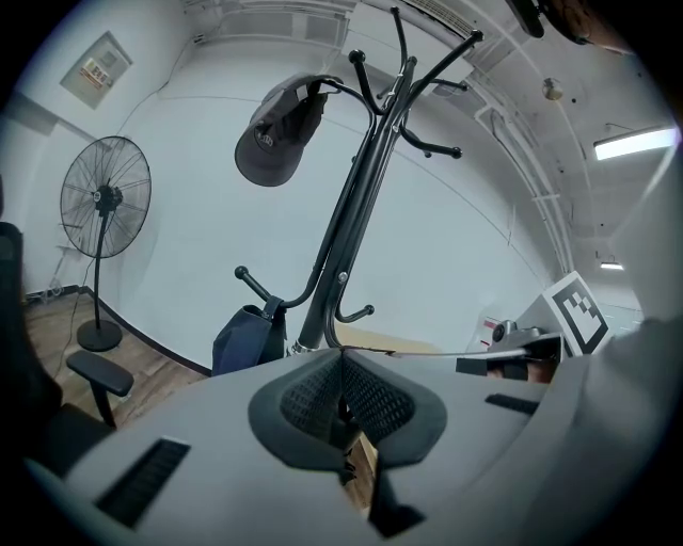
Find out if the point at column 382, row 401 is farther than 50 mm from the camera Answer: Yes.
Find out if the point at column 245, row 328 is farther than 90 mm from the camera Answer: Yes.
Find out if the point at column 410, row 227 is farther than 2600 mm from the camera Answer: No.
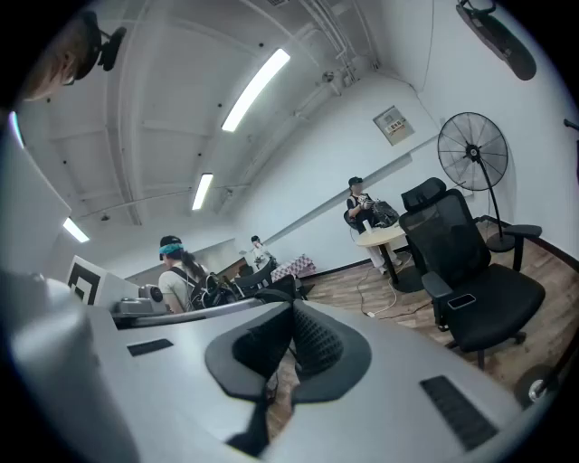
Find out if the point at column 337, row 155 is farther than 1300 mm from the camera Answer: Yes.
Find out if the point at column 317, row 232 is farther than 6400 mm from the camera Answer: No.
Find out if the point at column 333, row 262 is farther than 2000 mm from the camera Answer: Yes.
